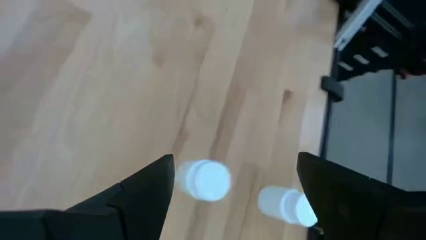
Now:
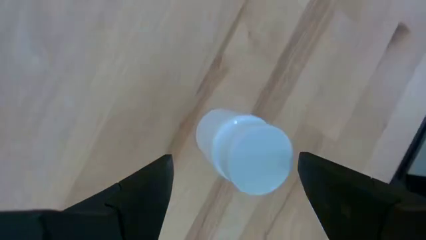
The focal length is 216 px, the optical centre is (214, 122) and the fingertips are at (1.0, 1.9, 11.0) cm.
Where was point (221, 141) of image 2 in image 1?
[192, 175]
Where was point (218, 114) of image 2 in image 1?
[187, 164]
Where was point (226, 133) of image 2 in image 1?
[193, 169]
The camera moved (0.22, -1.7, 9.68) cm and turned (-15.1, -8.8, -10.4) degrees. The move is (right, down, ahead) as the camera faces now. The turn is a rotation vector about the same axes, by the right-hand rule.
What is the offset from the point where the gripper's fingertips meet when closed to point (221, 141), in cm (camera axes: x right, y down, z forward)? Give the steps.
In image 1: (192, 175)
Lens distortion: small
Without the rotation = (192, 175) rotated by (15.1, 8.8, 10.4) degrees = (222, 115)
Parallax in y = 115 − 141 = -26 px
Pixels from centre = 115 − 122 = -7 px
Depth = (focal length × move down − pixels from centre × move ahead) / parallax = (216 × (-1.7) − (-7) × 9.68) / (-26) = (-367.2 − (-67.76)) / (-26) = -299.44 / (-26) = 11.5 cm
Right of the camera = (x − centre x) × depth / focal length = (221 − 214) × 11.5 / 216 = 0.4 cm
Down from the camera = (y − centre y) × depth / focal length = (141 − 122) × 11.5 / 216 = 1.0 cm
From the fingertips = (right, down, depth) − fingertips = (0.4, 1.0, 11.5) − (1.0, 1.9, 11.0) = (-0.6, -0.9, 0.5) cm
Between the fingers? maybe
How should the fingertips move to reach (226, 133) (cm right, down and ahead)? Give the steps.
In image 1: (193, 169)
Lens distortion: small
Without the rotation = (193, 169) rotated by (15.1, 8.8, 10.4) degrees = (224, 110)
Parallax in y = 110 − 133 = -23 px
Pixels from centre = 110 − 122 = -12 px
Depth = (focal length × move down − pixels from centre × move ahead) / parallax = (216 × (-1.7) − (-12) × 9.68) / (-23) = (-367.2 − (-116.16)) / (-23) = -251.04 / (-23) = 10.9 cm
Right of the camera = (x − centre x) × depth / focal length = (226 − 214) × 10.9 / 216 = 0.6 cm
Down from the camera = (y − centre y) × depth / focal length = (133 − 122) × 10.9 / 216 = 0.6 cm
From the fingertips = (right, down, depth) − fingertips = (0.6, 0.6, 10.9) − (1.0, 1.9, 11.0) = (-0.4, -1.3, -0.1) cm
Between the fingers? maybe
